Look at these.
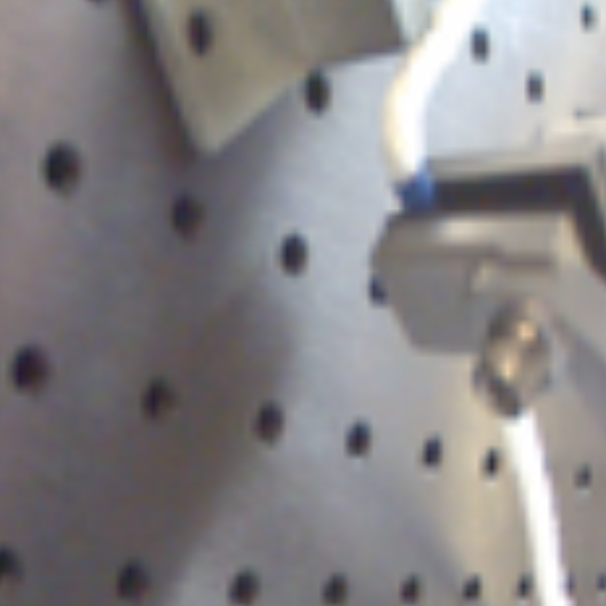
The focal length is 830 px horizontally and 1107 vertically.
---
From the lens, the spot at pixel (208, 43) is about 141 millimeters away.
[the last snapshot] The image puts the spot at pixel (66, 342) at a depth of 127 millimeters.
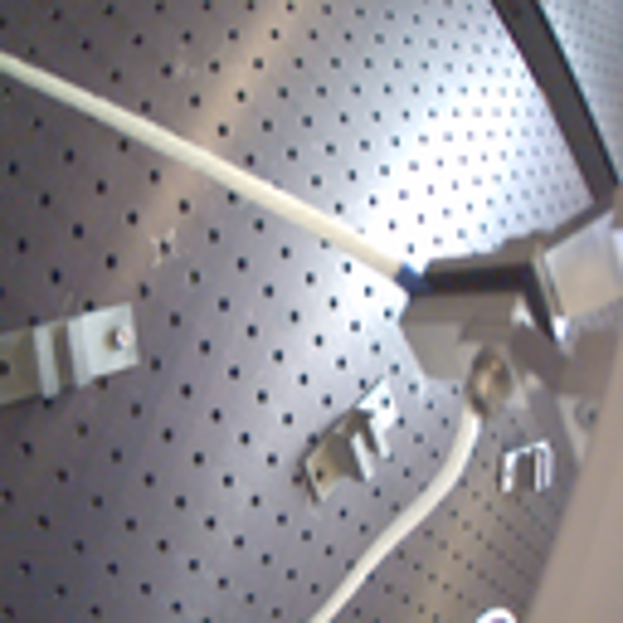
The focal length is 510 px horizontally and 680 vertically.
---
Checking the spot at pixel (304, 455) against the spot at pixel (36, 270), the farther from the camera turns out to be the spot at pixel (304, 455).
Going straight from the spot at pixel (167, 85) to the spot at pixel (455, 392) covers 316 millimeters.
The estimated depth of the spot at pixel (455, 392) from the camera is 460 millimeters.
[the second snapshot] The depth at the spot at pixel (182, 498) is 317 millimeters.
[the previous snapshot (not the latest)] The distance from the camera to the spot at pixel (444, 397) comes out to 189 millimeters.
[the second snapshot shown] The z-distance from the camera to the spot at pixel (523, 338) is 99 millimeters.
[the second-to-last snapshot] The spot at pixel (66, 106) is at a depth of 125 millimeters.
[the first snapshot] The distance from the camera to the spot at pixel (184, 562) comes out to 144 millimeters.
